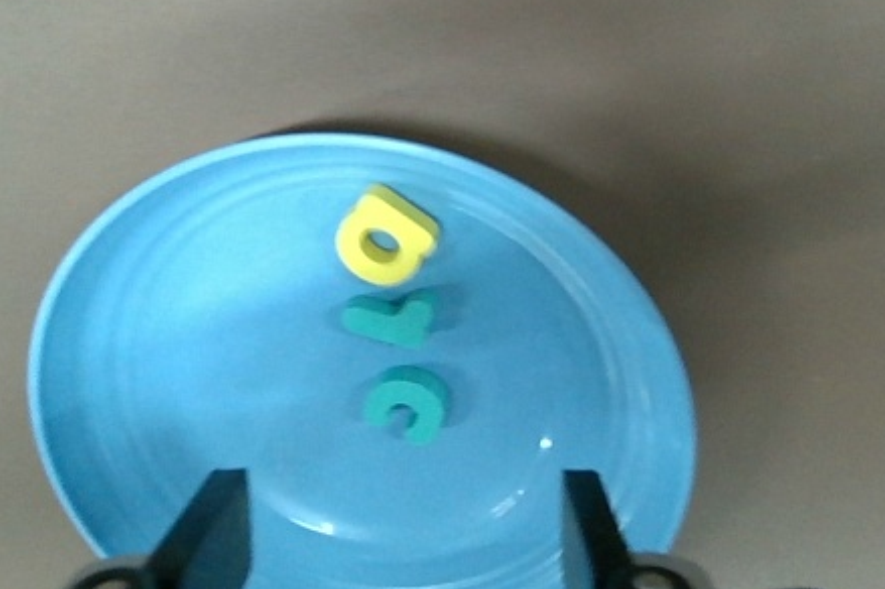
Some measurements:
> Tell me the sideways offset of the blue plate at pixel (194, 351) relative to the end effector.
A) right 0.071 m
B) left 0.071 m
B) left 0.071 m
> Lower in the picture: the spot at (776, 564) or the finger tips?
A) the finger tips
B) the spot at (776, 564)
B) the spot at (776, 564)
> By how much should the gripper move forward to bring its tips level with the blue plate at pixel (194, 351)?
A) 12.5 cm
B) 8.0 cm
B) 8.0 cm
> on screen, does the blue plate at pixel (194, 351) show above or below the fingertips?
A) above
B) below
A) above
